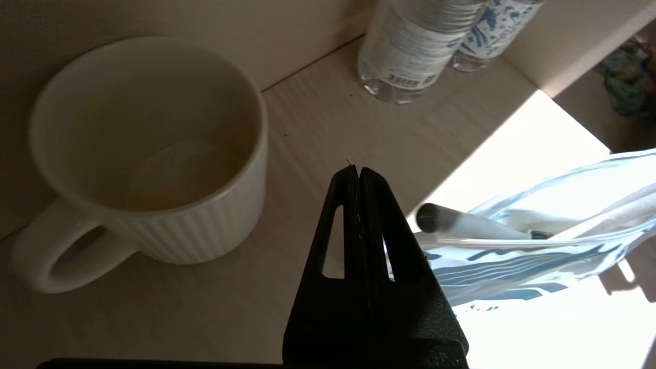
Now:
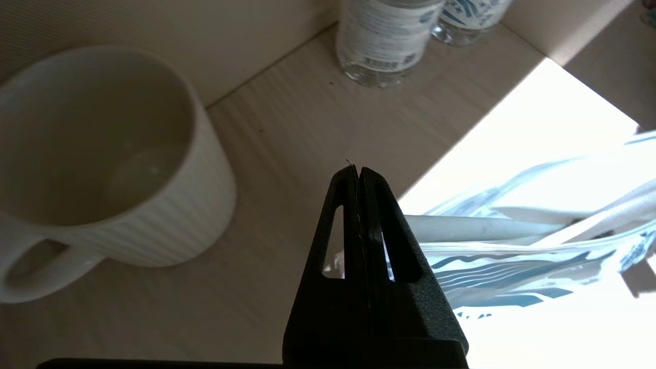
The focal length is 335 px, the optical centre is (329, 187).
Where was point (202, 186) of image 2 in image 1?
[256, 182]
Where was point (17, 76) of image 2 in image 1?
[81, 59]
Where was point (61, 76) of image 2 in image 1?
[121, 63]
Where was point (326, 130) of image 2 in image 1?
[347, 139]
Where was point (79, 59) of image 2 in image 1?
[142, 48]
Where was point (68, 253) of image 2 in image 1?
[100, 244]
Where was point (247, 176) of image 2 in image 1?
[273, 178]
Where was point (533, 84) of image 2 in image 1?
[528, 112]
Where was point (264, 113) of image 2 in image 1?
[288, 117]
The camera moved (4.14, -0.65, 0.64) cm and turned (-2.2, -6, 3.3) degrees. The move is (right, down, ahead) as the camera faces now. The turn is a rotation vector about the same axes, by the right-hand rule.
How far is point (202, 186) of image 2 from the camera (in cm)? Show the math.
Match in image 1: (256, 182)
Lens distortion: small
Without the rotation = (256, 182) rotated by (2.2, 6, -3.3) degrees = (291, 172)
Disparity in x = 291 − 202 = 89 px
Pixels from centre = 291 − 329 = -38 px
Depth = (focal length × move right − pixels from centre × move ahead) / disparity = (335 × 4.14 − (-38) × 0.64) / 89 = (1386.9 − (-24.32)) / 89 = 1411.22 / 89 = 15.9 cm
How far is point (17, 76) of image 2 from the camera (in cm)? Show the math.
Match in image 1: (81, 59)
Lens distortion: small
Without the rotation = (81, 59) rotated by (2.2, 6, -3.3) degrees = (122, 66)
Disparity in x = 122 − 17 = 105 px
Pixels from centre = 122 − 329 = -207 px
Depth = (focal length × move right − pixels from centre × move ahead) / disparity = (335 × 4.14 − (-207) × 0.64) / 105 = (1386.9 − (-132.48)) / 105 = 1519.38 / 105 = 14.5 cm
